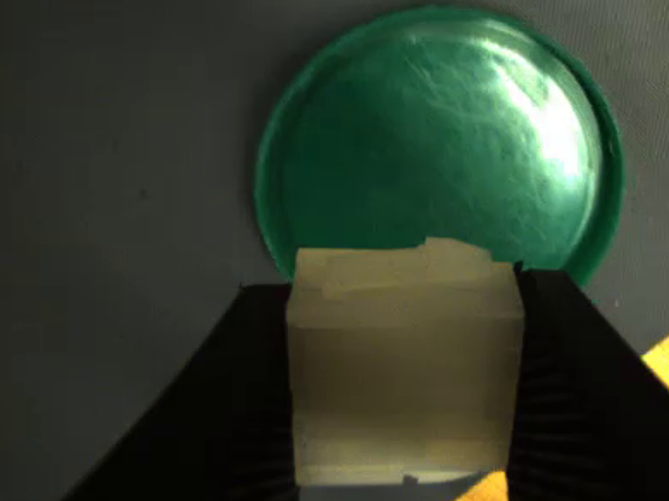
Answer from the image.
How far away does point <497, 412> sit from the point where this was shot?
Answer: 8.5 centimeters
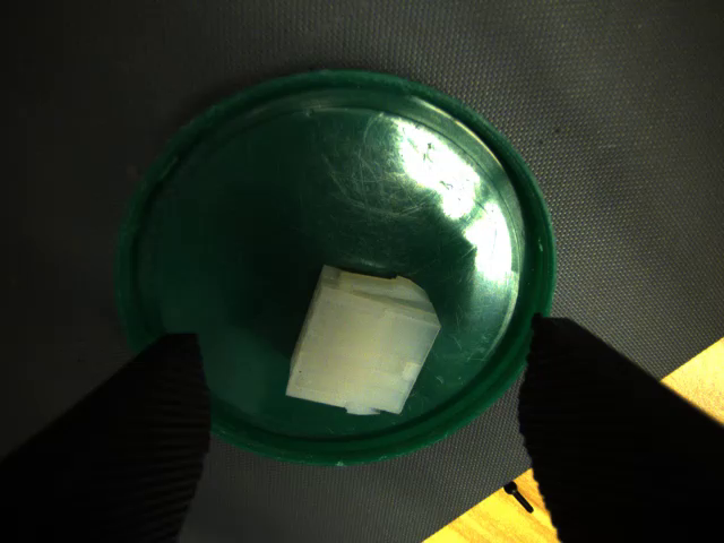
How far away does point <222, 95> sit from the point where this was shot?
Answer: 10.6 centimeters
